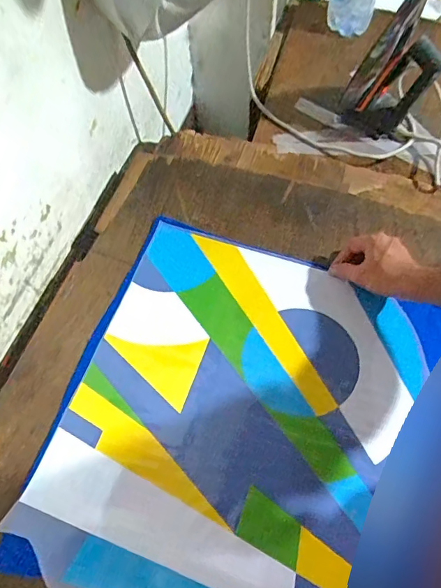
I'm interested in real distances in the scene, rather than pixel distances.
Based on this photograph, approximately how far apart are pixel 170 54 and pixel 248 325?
696 mm

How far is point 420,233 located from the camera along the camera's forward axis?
0.728 metres

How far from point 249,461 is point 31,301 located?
418mm

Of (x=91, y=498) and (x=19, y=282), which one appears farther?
(x=19, y=282)

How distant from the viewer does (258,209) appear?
0.752m

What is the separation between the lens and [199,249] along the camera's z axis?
0.706 meters

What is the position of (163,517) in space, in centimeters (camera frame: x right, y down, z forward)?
(-6.8, 26.5, 48.6)

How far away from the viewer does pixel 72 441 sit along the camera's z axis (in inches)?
21.26

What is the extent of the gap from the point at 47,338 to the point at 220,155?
0.428m

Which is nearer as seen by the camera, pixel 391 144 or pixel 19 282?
pixel 19 282

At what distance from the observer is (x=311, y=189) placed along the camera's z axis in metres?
0.777

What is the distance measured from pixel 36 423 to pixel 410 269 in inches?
20.56

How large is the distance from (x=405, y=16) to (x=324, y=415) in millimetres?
617

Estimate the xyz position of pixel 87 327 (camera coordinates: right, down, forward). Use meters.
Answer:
(-0.189, 0.053, 0.648)

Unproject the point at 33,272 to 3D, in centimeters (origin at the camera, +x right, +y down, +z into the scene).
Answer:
(-27.5, -2.5, 68.9)

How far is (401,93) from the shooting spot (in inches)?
32.09

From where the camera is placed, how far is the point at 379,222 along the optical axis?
0.751 meters

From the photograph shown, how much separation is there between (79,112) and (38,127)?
9.9cm

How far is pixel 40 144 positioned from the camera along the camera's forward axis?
25.89 inches

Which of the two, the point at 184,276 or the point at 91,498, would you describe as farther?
the point at 184,276

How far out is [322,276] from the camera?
26.34 inches

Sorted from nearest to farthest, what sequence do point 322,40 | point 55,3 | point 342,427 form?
point 342,427 → point 55,3 → point 322,40

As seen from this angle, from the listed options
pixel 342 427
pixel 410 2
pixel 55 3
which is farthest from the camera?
pixel 410 2
